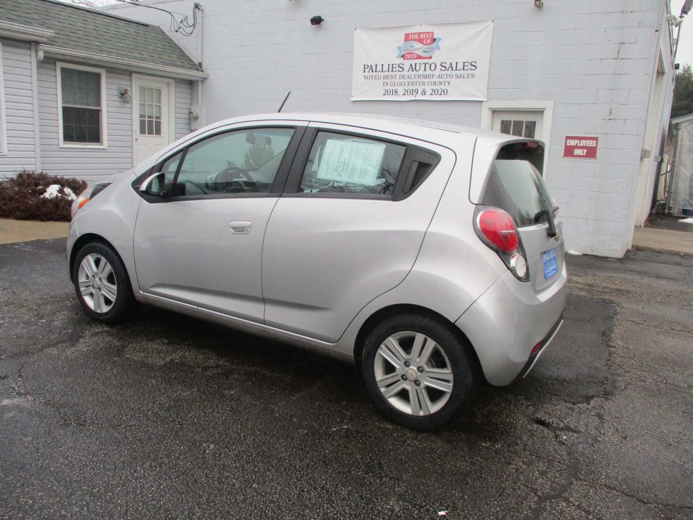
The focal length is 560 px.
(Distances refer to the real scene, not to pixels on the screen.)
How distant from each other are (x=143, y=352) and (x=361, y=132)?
2.15 meters

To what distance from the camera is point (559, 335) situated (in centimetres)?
480

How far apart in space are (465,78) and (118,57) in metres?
6.85

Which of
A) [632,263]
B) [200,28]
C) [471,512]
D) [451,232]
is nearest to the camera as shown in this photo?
[471,512]

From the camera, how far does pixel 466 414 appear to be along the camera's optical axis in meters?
3.26

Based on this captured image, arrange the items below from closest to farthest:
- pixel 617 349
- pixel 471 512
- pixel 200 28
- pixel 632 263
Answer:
pixel 471 512
pixel 617 349
pixel 632 263
pixel 200 28

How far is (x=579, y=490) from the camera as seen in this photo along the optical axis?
258 centimetres

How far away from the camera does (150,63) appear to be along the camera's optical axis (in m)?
11.8

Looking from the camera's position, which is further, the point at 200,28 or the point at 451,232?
the point at 200,28

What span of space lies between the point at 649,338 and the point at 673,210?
1417 centimetres

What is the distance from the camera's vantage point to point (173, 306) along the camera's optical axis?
391cm

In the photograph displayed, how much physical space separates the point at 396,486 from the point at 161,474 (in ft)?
3.52

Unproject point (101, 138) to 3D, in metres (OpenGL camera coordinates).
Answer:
(-5.07, 2.50, -11.53)

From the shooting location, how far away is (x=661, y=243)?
10.5 m

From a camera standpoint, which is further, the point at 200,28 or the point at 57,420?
the point at 200,28

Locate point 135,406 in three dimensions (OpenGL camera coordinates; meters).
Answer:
(-1.19, -0.82, -3.13)

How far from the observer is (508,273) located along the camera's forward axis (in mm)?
2781

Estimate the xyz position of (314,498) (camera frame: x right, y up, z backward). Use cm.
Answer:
(-14, -104, -243)

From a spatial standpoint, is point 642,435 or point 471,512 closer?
point 471,512

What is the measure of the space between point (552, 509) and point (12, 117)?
34.0ft

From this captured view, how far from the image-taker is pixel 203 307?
3.74 metres

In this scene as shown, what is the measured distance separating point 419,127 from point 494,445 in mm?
1788

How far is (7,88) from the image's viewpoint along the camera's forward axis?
948 cm
